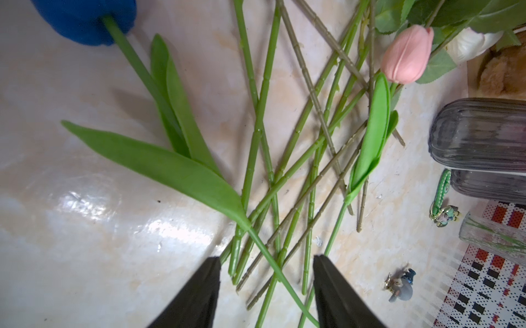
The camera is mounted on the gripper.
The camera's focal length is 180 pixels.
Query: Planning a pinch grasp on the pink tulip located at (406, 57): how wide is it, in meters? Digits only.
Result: 0.036
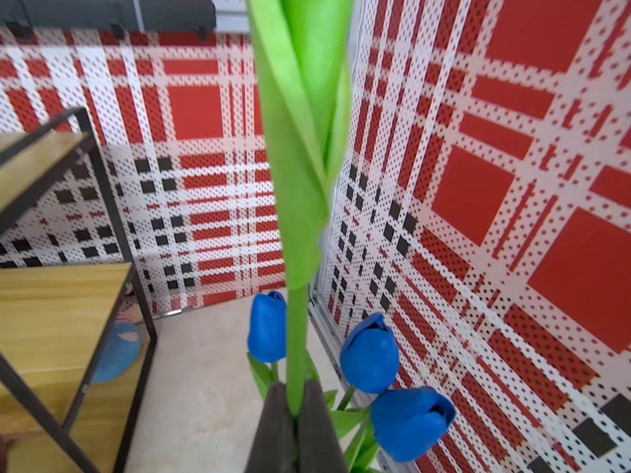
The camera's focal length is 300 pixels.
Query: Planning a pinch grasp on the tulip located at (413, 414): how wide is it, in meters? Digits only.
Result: 0.042
